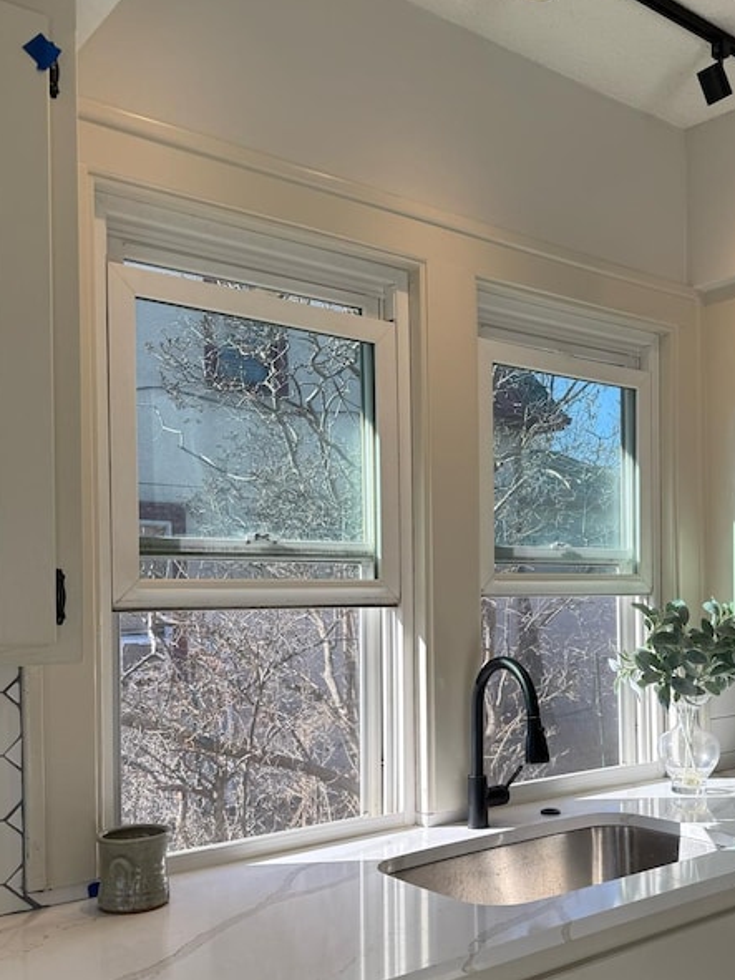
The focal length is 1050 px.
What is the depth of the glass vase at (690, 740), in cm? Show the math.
Edges: (677, 701), (700, 794)
Real size ~ 23.2 cm
Size in pixels = sqrt((700 - 677)**2 + (794 - 701)**2) = 96 px
Distance = focal length * real size / size in pixels = 1050 * 23.2 / 96 = 253.8 cm
